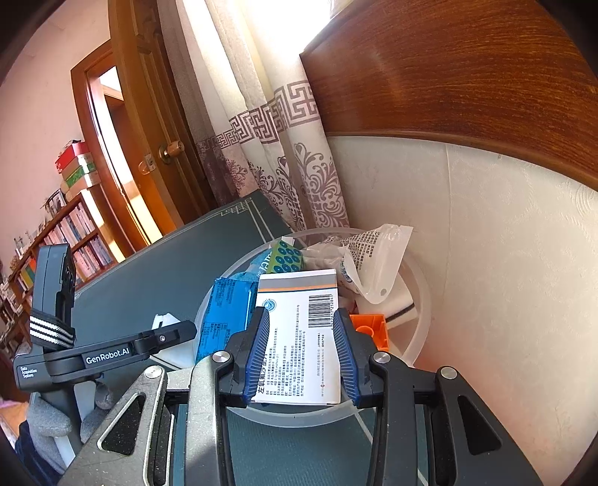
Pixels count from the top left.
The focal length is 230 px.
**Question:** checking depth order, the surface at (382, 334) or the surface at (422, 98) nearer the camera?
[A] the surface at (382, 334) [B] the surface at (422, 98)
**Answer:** B

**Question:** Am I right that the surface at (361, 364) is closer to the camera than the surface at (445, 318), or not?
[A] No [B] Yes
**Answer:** B

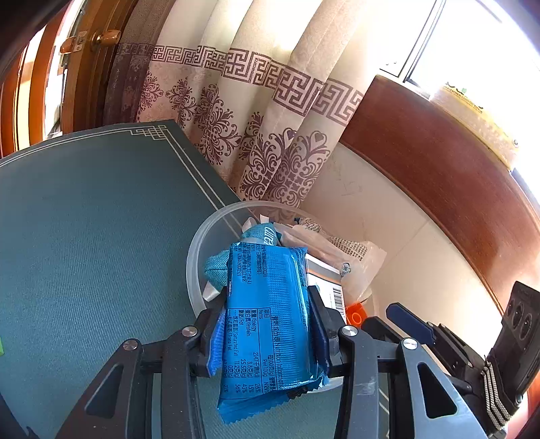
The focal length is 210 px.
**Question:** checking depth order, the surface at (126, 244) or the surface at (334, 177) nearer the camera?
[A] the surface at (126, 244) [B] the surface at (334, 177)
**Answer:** A

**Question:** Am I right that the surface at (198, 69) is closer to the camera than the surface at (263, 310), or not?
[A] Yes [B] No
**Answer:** B

